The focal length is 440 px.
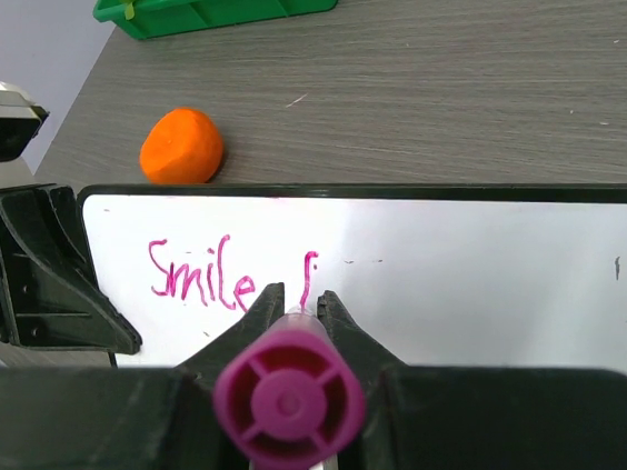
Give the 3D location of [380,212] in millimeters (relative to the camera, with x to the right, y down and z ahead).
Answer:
(26, -9, 170)

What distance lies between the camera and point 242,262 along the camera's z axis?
0.211 metres

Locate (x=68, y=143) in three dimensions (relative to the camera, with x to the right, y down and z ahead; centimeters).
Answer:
(-34.7, -12.9, 61.0)

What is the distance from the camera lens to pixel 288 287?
0.201 meters

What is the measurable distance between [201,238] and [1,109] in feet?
0.502

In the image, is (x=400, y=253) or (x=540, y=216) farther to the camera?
(x=400, y=253)

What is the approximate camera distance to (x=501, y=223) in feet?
0.489

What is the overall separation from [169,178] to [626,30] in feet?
1.218

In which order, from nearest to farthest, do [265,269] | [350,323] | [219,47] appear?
[350,323] < [265,269] < [219,47]

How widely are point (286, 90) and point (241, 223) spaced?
10.54 inches

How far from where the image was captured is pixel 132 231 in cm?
24.3

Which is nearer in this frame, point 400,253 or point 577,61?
point 400,253

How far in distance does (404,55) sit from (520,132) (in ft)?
0.429

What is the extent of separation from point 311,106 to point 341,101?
0.031 metres

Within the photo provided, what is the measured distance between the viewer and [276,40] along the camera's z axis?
1.542 ft

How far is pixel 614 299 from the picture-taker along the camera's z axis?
0.456 feet

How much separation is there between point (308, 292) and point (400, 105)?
225 mm

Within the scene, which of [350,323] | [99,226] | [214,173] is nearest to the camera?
[350,323]

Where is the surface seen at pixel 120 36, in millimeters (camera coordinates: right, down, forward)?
(-290, -299, 652)

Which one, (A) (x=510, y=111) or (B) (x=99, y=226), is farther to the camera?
(A) (x=510, y=111)

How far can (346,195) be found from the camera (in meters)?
0.175

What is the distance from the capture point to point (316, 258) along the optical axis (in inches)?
7.49

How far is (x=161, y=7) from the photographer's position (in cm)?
50.5
